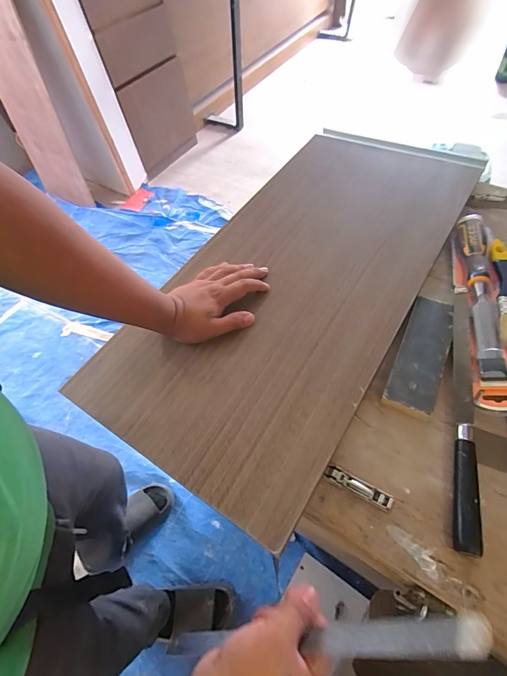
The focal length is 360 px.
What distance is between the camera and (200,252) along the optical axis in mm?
605

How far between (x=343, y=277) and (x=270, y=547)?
14.62 inches

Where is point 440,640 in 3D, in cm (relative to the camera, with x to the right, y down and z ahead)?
(12.4, 20.0, 24.1)

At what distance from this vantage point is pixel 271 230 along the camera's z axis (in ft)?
2.051

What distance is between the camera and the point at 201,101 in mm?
2264

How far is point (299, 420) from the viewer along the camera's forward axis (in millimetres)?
419

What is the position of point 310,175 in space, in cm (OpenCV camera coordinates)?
(11.5, -32.7, 70.4)

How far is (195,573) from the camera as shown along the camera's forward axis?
3.393 ft

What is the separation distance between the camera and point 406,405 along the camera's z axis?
1.390 ft

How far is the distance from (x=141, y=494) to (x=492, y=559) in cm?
98.0

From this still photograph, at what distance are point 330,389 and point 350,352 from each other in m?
0.057

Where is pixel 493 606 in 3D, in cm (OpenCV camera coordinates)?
(22.3, 24.7, 33.3)

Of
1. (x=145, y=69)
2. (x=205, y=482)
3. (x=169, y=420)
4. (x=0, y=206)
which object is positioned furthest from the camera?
(x=145, y=69)

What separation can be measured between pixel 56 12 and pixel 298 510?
1.959 m

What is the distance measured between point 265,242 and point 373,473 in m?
0.391

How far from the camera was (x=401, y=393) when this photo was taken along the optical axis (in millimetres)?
430

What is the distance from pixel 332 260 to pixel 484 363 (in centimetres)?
26.1

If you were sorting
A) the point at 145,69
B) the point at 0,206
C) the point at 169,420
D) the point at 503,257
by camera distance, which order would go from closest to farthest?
1. the point at 0,206
2. the point at 169,420
3. the point at 503,257
4. the point at 145,69

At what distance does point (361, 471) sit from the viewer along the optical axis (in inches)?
16.32

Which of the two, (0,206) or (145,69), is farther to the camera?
(145,69)

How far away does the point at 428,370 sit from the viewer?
443 mm

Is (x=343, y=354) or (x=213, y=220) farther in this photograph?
(x=213, y=220)
